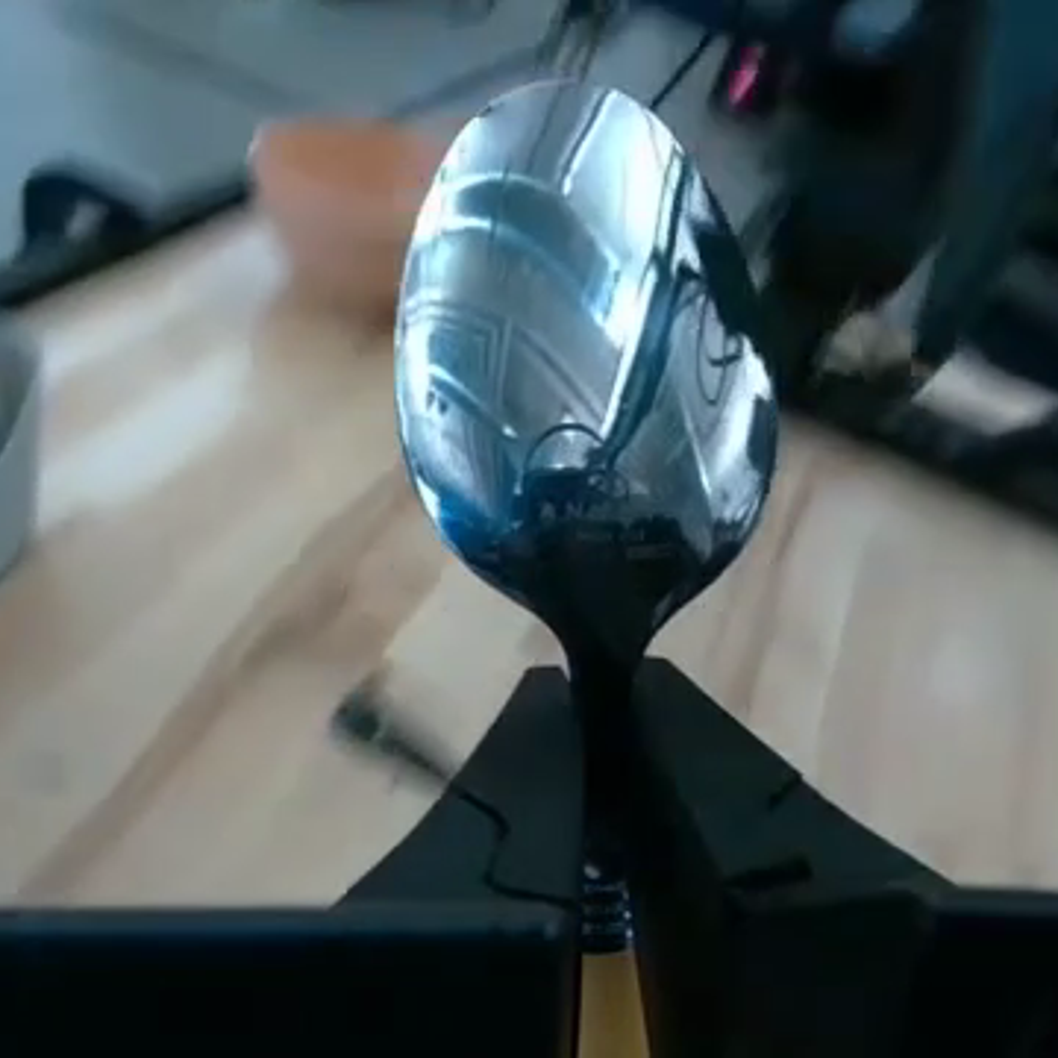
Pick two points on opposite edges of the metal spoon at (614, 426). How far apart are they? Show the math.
Physical span ~ 3.9 cm
Edge pixels: (433, 524), (757, 351)
Apparent span = sqrt((757 - 433)**2 + (524 - 351)**2) = 367 px
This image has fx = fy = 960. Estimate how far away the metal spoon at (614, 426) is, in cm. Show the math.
Depth = focal length * physical span / apparent span = 960 * 3.9 / 367 = 10.2 cm
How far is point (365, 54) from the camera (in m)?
3.775
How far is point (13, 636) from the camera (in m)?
0.350
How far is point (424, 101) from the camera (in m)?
3.502
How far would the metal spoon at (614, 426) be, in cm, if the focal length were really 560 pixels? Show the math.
Depth = focal length * physical span / apparent span = 560 * 3.9 / 367 = 6.0 cm
